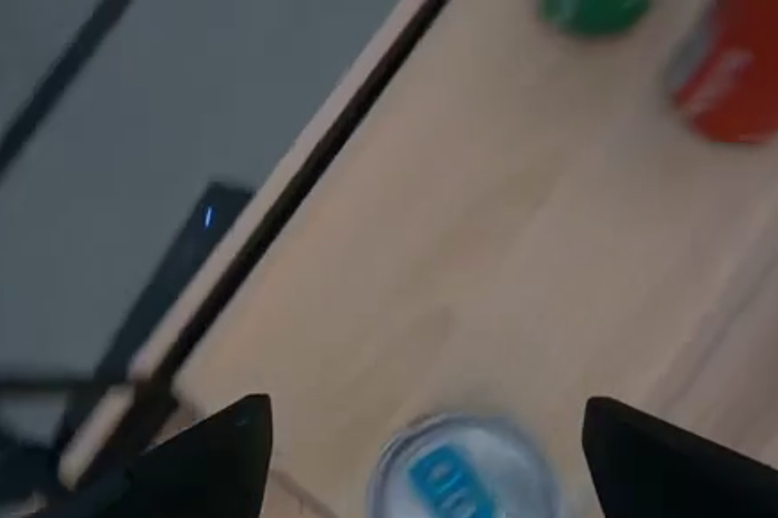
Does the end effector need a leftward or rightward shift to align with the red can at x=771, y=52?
right
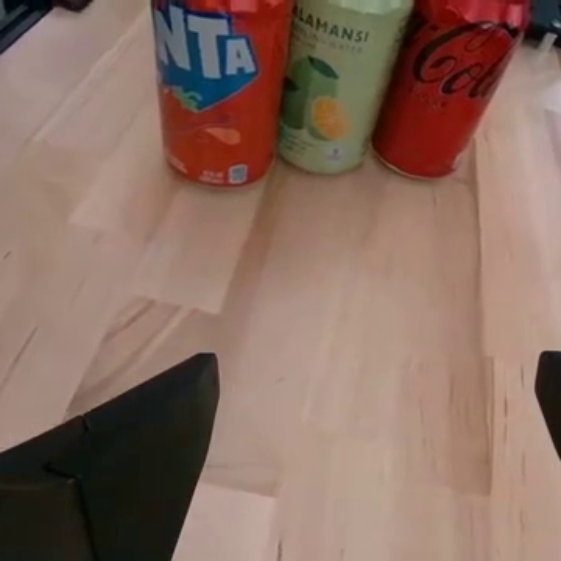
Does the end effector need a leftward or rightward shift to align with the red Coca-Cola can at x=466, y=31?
right
